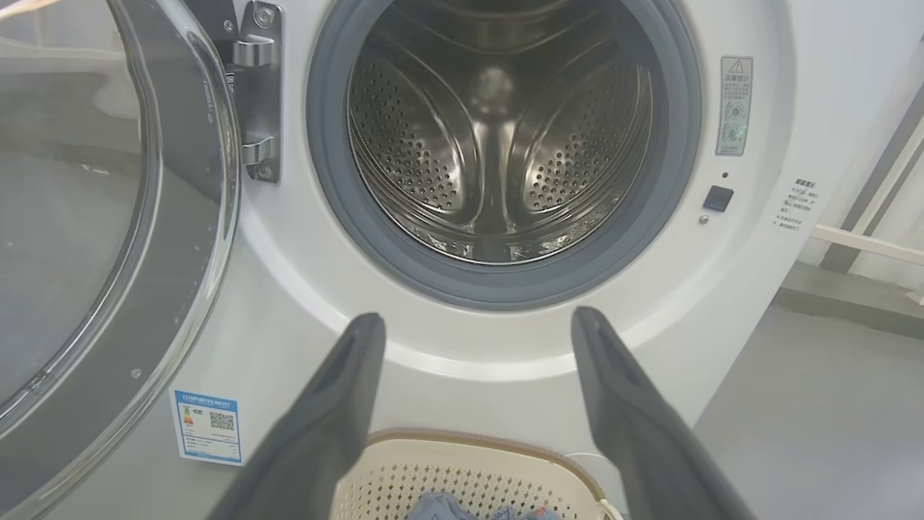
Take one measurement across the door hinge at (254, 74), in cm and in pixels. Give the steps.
True size ≈ 13.8 cm
Edge pixels: (253, 178), (255, 0)
Size in the image = √((255 - 253)² + (178 - 0)²) = 178 px
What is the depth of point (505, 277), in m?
0.47
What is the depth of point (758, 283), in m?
0.44
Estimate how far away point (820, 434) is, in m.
0.86
